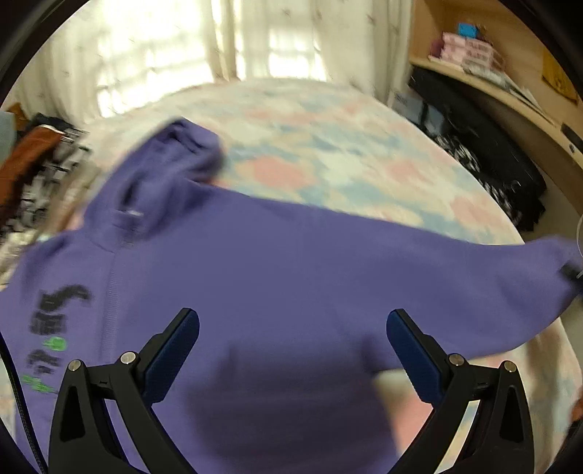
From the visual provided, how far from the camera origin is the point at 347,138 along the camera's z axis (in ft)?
1.34

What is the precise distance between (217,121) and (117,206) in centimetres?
33.4

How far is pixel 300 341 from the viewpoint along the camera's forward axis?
0.547 ft

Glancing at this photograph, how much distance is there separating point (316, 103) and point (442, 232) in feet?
1.68

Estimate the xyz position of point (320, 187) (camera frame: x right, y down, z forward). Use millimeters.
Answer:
(44, -85, 309)

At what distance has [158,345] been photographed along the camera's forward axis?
0.07m

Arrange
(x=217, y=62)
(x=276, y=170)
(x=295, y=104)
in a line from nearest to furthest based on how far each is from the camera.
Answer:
(x=276, y=170) → (x=295, y=104) → (x=217, y=62)

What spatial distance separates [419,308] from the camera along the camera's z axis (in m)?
0.18

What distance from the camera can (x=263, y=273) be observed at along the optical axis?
0.21m

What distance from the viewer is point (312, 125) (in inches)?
17.33

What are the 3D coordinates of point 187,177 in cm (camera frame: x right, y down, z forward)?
(-12.9, -8.8, 25.1)

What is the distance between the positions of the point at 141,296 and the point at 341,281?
199 millimetres

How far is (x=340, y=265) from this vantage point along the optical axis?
0.21m

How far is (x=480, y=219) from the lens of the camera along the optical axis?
274mm

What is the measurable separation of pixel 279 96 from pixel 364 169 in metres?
0.46

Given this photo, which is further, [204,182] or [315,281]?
[204,182]

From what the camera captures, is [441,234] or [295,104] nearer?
[441,234]
